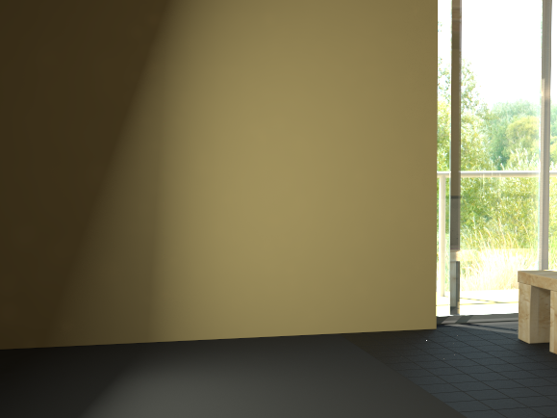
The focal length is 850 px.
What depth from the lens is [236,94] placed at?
499cm

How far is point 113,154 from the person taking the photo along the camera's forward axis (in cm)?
487

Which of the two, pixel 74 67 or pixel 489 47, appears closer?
pixel 74 67

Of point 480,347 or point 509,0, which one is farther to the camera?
point 509,0

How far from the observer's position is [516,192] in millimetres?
5556

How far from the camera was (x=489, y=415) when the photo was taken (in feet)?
11.0

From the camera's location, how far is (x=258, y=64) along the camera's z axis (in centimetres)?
501

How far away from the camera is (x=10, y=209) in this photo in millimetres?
4761

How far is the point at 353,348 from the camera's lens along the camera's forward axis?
15.5 ft

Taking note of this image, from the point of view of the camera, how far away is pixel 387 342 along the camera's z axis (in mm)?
4870

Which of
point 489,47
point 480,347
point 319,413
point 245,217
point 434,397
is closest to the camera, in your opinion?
point 319,413

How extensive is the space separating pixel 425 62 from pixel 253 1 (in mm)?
1110

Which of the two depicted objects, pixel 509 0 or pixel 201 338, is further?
pixel 509 0

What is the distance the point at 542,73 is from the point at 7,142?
3350 millimetres

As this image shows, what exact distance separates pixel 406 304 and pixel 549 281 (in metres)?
0.98

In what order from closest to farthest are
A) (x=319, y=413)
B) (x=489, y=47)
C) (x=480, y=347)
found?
1. (x=319, y=413)
2. (x=480, y=347)
3. (x=489, y=47)

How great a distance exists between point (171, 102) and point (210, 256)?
0.91 meters

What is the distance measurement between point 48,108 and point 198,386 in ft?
6.17

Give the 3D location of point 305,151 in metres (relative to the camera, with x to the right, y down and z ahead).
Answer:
(0.16, -0.34, 5.09)

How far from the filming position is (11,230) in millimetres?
4769

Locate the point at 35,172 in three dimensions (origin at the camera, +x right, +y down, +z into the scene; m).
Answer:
(-1.35, -0.20, 4.79)

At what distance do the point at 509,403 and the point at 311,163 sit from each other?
2060mm

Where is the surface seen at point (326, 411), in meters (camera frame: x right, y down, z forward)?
(0.20, 0.82, 3.43)
